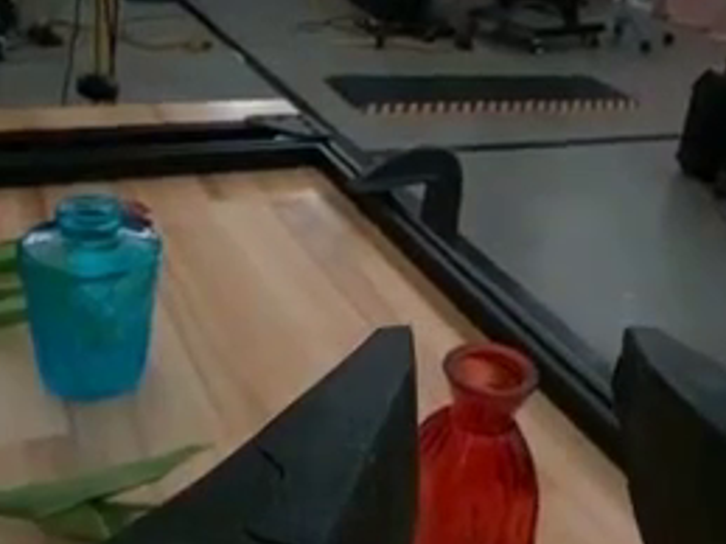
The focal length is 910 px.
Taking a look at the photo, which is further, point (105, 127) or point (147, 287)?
point (105, 127)

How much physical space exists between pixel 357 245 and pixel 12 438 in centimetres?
28.7

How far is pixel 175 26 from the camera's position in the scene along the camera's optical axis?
4.151 m

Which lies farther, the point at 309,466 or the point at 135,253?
the point at 135,253

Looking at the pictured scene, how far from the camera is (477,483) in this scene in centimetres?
34.9

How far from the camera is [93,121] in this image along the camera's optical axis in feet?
2.621

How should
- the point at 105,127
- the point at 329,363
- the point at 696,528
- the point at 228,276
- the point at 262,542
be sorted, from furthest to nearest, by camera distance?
the point at 105,127, the point at 228,276, the point at 329,363, the point at 696,528, the point at 262,542

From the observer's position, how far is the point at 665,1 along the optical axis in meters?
5.236

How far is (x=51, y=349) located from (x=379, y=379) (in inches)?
16.43

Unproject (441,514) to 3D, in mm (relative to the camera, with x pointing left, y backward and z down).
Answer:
(-31, -352, 92)

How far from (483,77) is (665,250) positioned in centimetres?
165.7

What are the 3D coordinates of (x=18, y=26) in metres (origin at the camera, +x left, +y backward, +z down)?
(1.340, -3.602, -0.960)

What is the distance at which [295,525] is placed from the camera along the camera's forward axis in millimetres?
63

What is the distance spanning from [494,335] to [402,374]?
0.489 m

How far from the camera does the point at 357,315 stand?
585 mm

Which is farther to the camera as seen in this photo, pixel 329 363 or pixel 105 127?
pixel 105 127

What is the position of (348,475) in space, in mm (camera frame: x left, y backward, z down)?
(1, -69, 15)

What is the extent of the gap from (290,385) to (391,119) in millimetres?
2951

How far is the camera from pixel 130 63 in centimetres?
360.0

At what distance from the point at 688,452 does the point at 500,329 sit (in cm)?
49.3

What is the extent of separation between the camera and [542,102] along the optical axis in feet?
12.551

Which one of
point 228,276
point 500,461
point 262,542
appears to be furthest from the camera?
point 228,276

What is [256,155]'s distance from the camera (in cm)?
77.6
